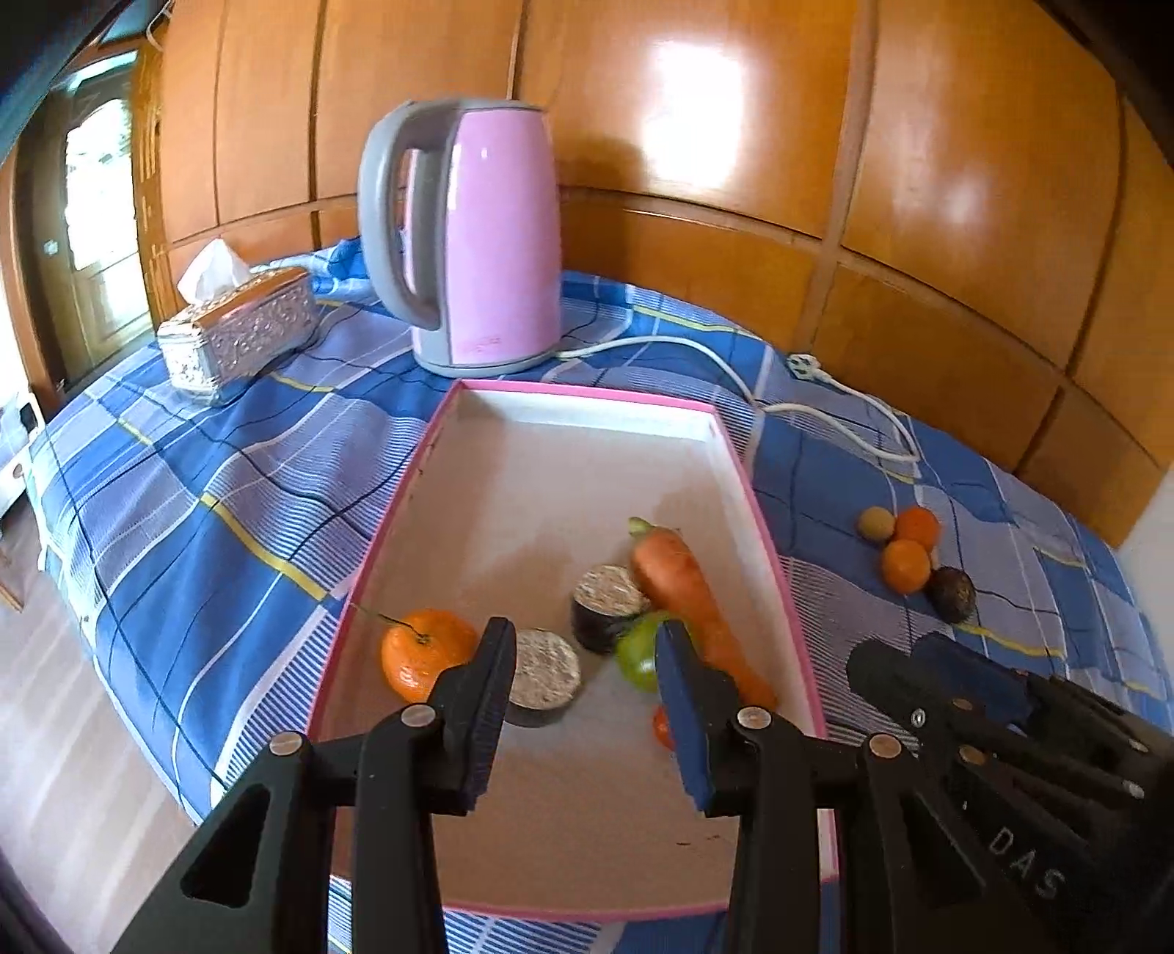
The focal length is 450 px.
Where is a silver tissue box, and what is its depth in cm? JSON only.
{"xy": [235, 338], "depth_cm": 31.8}
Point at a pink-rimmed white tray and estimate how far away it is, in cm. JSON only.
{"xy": [588, 393], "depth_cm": 30.3}
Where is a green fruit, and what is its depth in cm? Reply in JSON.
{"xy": [637, 655], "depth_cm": 16.2}
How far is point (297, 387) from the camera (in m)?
0.351
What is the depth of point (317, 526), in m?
0.218
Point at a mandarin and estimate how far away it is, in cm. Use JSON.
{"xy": [426, 650], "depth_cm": 14.7}
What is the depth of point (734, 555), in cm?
23.8
